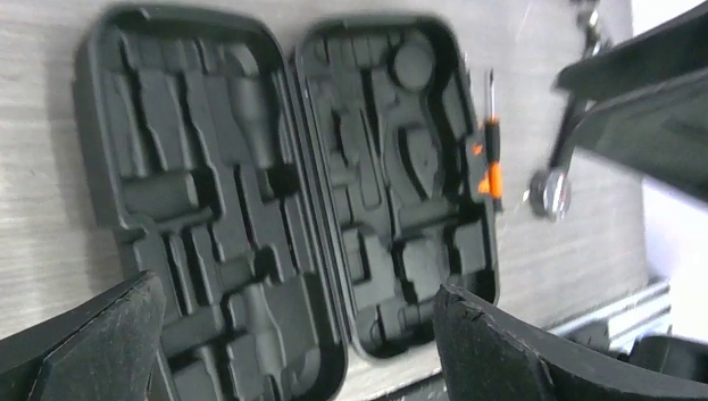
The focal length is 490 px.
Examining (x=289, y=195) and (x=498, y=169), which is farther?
(x=498, y=169)

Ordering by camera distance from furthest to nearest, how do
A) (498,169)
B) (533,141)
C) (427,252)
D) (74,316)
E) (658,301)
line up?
(658,301), (533,141), (498,169), (427,252), (74,316)

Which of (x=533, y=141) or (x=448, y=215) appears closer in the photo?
(x=448, y=215)

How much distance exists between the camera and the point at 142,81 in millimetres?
266

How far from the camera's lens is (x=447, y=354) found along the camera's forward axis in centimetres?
13.5

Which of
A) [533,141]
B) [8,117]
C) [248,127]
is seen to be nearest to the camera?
[8,117]

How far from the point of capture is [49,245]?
25.5 cm

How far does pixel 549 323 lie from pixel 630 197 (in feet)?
0.84

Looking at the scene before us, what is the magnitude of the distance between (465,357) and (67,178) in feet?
0.80

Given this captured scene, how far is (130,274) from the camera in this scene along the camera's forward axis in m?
0.24

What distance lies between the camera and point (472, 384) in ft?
0.38

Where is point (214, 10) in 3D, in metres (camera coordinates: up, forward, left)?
(0.109, 0.282, 0.081)

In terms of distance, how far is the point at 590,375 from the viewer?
0.08 m

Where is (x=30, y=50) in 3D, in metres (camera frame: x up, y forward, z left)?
(0.082, 0.256, 0.177)

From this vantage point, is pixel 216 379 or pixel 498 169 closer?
pixel 216 379

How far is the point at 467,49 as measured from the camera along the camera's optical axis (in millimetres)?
497

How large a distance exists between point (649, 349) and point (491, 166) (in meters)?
0.23

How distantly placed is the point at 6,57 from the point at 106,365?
22.9 centimetres

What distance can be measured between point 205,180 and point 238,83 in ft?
0.24

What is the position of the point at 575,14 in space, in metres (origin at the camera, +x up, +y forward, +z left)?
(0.224, 0.630, -0.265)

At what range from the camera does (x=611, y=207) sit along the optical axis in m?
0.67

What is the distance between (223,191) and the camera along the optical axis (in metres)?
0.28

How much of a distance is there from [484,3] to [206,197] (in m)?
0.38
